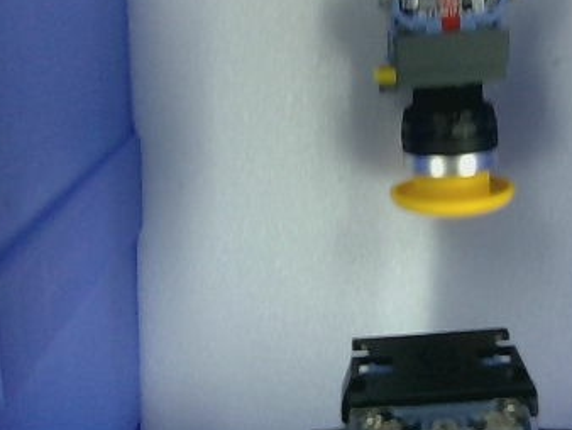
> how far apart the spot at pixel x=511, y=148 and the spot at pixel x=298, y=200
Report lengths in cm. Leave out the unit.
7.3
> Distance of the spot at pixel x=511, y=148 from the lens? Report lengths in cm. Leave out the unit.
25.3
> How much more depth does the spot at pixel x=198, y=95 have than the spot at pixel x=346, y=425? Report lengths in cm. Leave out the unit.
10.2
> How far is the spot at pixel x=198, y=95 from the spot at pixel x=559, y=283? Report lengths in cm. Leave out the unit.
13.8
